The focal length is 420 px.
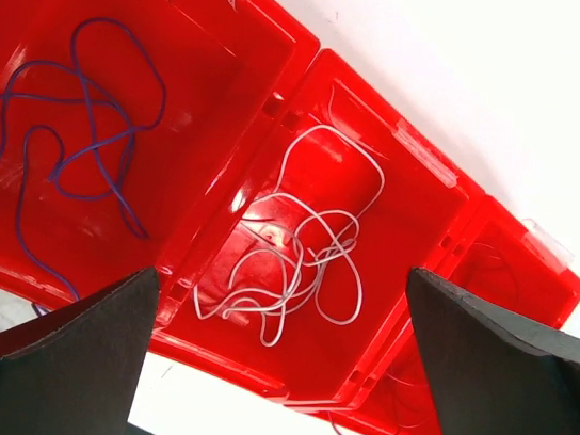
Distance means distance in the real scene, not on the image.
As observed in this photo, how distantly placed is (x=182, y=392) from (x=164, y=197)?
0.143 meters

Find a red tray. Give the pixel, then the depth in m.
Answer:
(412, 242), 0.237 m

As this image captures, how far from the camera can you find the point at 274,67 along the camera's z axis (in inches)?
6.94

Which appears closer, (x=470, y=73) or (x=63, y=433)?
(x=63, y=433)

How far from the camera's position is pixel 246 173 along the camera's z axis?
178 millimetres

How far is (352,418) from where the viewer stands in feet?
0.934

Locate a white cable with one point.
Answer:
(300, 247)

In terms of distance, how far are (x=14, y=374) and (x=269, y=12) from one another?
15.1 centimetres

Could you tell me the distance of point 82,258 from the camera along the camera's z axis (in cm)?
22.7

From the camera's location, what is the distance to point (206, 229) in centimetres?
17.9

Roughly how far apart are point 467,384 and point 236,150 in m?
0.121

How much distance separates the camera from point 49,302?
0.199 meters

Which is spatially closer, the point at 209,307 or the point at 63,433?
the point at 63,433

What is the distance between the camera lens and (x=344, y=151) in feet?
0.896

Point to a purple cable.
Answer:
(60, 141)

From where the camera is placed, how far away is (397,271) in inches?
9.26

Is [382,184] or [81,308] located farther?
[382,184]

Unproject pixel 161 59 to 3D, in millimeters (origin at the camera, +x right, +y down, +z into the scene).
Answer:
(-70, -86, 227)

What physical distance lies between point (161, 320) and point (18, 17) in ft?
0.520

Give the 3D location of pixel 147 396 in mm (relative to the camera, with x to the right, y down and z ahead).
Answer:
(-96, 120, 276)
